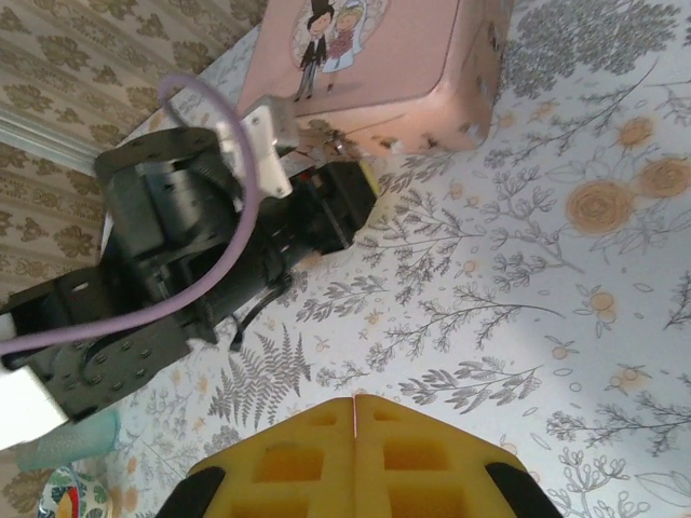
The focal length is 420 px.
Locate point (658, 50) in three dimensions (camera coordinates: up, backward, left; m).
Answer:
(0.144, -0.288, -0.213)

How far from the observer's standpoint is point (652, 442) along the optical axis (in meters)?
0.237

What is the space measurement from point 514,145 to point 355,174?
12.9cm

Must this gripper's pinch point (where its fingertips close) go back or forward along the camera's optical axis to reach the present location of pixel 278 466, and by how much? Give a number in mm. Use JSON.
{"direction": "back", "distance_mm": 21}

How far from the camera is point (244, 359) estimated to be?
18.08 inches

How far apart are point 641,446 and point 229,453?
0.266 m

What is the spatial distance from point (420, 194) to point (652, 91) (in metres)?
0.179

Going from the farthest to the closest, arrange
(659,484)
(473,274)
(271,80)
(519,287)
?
1. (271,80)
2. (473,274)
3. (519,287)
4. (659,484)

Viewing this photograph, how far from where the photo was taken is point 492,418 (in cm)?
29.2

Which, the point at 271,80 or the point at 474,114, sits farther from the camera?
the point at 271,80

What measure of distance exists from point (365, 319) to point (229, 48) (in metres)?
0.534

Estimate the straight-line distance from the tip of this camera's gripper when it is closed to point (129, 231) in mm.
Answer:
186

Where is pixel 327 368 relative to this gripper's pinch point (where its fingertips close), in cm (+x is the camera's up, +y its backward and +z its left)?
(-6.6, -29.5, 2.0)

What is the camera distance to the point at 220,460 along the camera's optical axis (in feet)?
0.218

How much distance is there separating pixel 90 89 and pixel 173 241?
660 millimetres

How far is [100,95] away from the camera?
0.740m

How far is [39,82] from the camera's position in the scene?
70.4cm

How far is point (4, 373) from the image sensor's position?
201 millimetres

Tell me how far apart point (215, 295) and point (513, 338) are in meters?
0.206

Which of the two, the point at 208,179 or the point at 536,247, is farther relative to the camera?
the point at 536,247

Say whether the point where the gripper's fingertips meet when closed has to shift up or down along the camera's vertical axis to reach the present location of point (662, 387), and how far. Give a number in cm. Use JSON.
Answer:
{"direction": "down", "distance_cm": 3.9}

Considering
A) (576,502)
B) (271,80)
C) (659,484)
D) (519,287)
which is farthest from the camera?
(271,80)

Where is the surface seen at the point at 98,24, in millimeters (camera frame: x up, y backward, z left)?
(348, -619, 371)

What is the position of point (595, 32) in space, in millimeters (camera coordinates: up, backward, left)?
(172, -317, -188)

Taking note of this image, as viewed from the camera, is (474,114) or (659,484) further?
(474,114)

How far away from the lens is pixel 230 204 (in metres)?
0.250

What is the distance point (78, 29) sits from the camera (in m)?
0.623
